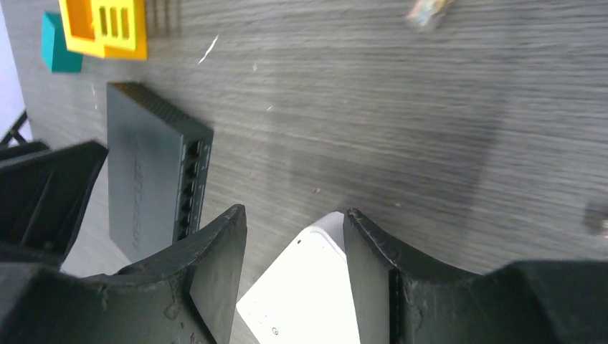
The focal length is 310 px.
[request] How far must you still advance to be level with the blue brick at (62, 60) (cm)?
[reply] Approximately 19.2 centimetres.
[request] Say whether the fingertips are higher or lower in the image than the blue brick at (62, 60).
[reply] In the image, the fingertips appear lower than the blue brick at (62, 60).
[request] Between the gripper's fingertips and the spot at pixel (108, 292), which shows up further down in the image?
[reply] The spot at pixel (108, 292) is further down in the image.
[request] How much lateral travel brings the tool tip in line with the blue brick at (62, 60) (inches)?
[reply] It's 8.9 inches to the left.
